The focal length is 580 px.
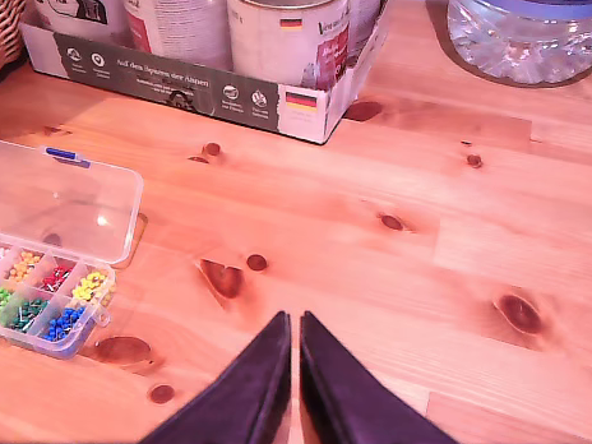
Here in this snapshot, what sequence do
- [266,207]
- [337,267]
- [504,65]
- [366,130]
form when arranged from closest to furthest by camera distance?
[337,267]
[266,207]
[366,130]
[504,65]

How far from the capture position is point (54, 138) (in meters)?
0.495

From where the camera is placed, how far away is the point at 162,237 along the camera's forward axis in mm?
420

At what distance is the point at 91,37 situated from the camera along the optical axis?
512 millimetres

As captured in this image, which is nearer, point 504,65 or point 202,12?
point 202,12

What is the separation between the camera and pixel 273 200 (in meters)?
0.445

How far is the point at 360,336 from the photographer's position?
364 millimetres

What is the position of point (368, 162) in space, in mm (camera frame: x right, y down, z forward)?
(59, -49, 472)

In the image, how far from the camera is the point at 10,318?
0.362 meters

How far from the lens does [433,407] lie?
1.095ft

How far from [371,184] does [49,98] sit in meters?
0.311

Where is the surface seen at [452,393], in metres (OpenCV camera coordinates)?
(0.090, 0.099, 0.339)

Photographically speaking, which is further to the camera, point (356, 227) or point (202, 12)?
point (202, 12)

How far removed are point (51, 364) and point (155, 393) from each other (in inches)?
2.71

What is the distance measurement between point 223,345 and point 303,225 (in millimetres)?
112

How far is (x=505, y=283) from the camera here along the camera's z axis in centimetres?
39.1

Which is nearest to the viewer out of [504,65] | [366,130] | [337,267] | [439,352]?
[439,352]

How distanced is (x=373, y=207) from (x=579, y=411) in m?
0.188

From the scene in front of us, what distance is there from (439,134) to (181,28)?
0.765 ft

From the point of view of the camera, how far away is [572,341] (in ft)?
1.186

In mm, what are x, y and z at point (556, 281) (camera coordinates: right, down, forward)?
(174, 40, 392)

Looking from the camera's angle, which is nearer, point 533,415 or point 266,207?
point 533,415

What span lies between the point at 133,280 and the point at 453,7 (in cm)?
39.2
